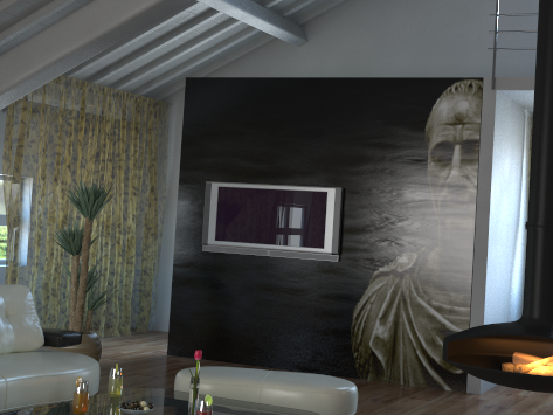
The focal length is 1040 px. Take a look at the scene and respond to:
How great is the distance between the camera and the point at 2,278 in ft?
34.8

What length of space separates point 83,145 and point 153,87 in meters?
6.14

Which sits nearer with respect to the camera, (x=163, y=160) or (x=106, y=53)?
(x=106, y=53)

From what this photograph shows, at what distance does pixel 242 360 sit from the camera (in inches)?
370

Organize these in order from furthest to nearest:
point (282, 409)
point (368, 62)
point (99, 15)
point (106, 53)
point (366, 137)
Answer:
point (368, 62)
point (106, 53)
point (366, 137)
point (99, 15)
point (282, 409)

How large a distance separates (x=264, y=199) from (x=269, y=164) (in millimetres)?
323

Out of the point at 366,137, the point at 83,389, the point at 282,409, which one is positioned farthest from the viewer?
the point at 366,137

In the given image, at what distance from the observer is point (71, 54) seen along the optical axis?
8.40 metres

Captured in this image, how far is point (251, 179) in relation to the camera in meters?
9.42

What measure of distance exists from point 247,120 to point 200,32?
1.47 metres

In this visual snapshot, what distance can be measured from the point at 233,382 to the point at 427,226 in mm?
3110

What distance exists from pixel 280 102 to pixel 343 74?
1.75m

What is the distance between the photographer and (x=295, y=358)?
9.18 metres

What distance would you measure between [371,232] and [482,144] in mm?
1212

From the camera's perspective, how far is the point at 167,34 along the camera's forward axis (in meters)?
10.2

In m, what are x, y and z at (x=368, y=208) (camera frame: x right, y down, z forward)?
(0.80, 0.01, 8.95)

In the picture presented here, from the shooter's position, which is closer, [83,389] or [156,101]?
[83,389]

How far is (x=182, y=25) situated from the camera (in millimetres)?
10114

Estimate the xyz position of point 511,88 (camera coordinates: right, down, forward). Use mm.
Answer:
(1928, -979, 8462)

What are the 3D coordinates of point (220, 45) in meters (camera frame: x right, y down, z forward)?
(-0.59, -1.72, 10.91)

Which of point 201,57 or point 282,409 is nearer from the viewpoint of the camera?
point 282,409

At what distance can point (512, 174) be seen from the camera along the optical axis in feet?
30.4

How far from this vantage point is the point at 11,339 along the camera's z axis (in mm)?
6369
